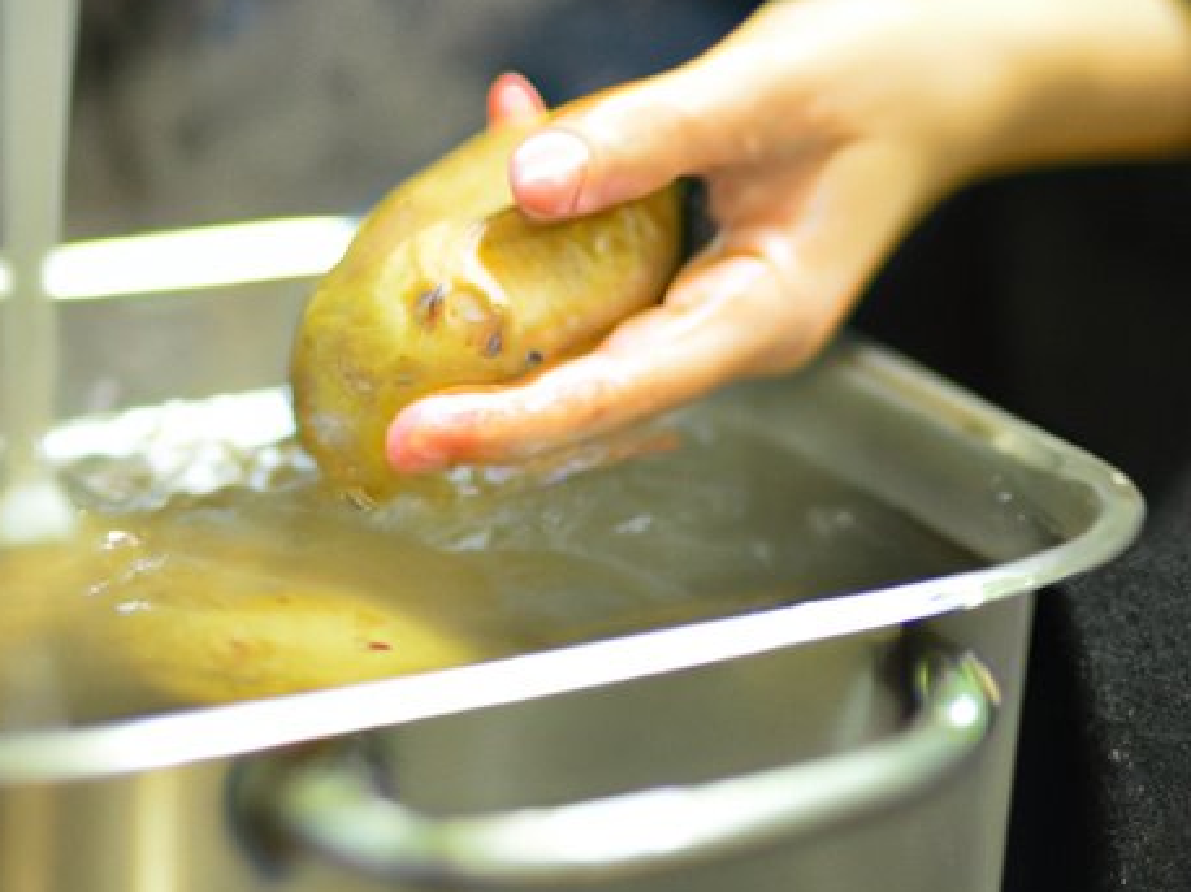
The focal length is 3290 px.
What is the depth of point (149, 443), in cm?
79.4
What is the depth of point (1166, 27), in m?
0.761
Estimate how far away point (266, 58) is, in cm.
91.9
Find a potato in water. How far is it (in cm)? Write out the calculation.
Position in the image: (464, 297)
Edges: (297, 396), (672, 188)
Size in the image = √((672 - 297)² + (396 - 188)²) = 429 px
Real size ≈ 9.2 cm
Depth = focal length · real size / size in the image = 3290 · 9.2 / 429 = 70.6 cm
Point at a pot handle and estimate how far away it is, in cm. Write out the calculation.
Position in the image: (646, 815)
Edges: (287, 846), (973, 752)
Size in the image = √((973 - 287)² + (846 - 752)²) = 692 px
Real size ≈ 12.4 cm
Depth = focal length · real size / size in the image = 3290 · 12.4 / 692 = 59.0 cm
